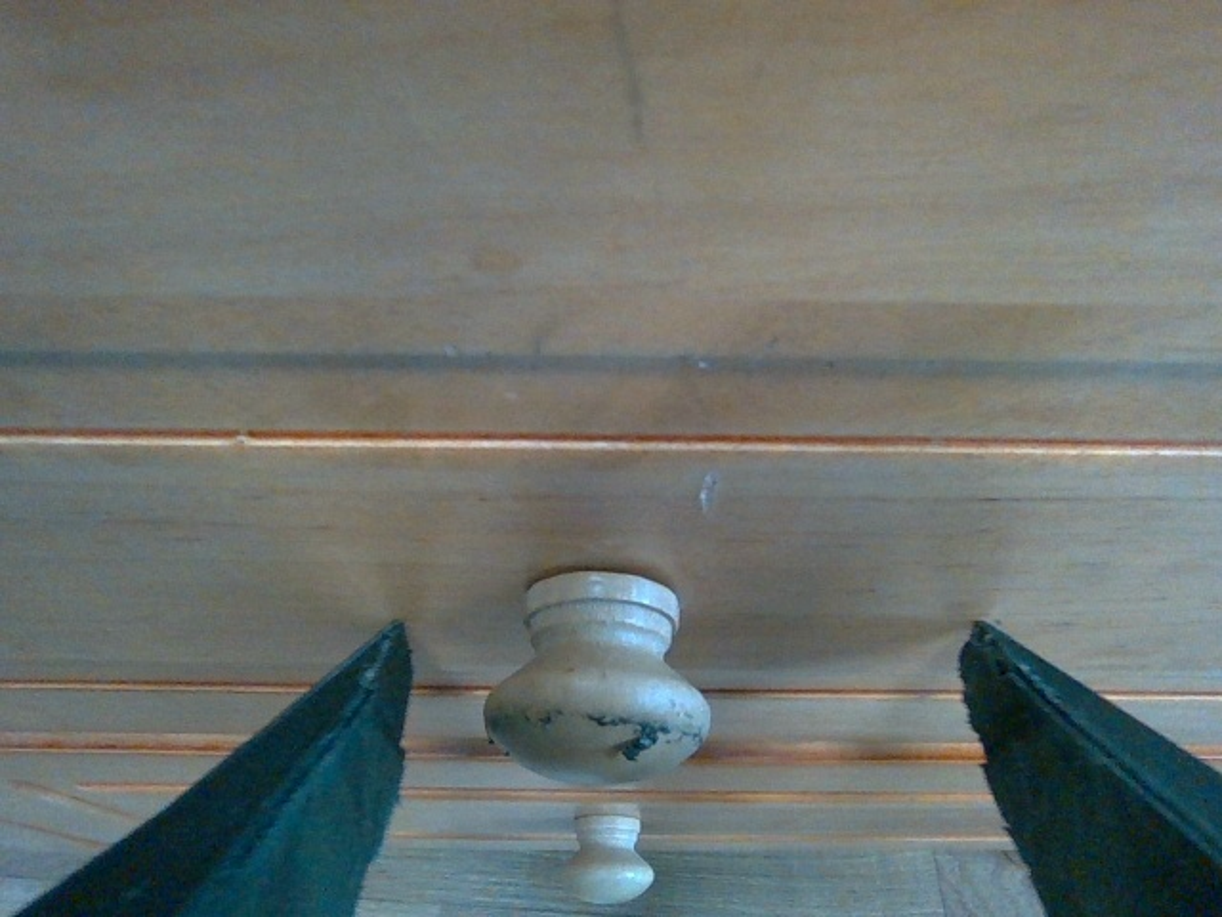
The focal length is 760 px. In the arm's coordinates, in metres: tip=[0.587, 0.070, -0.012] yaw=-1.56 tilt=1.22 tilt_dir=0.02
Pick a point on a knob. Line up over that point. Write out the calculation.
Knob: at (596, 702)
Going straight down, the gripper lands at: (672, 638)
Error right in the image ≈ -0.009 m
Error up in the image ≈ -0.018 m
Image right, in the arm's axes = (cos(yaw), sin(yaw)) = (cos(-1.56), sin(-1.56)) = (0.011, -1.000)
Image up, in the arm's axes = (-sin(yaw), cos(yaw)) = (1.000, 0.011)
Move = error right × image right + error up × image up = -0.009 × (0.011, -1.000) + (-0.018) × (1.000, 0.011) = (-0.018, 0.009) m
Goal = tip + move = (0.587, 0.070) + (-0.018, 0.009) = (0.569, 0.079) m
Distance to move = √((-0.018)² + 0.009²) = 0.02012 m
Lined up already (within 0.02 m)? 0.02012 ≥ 0.02, so no
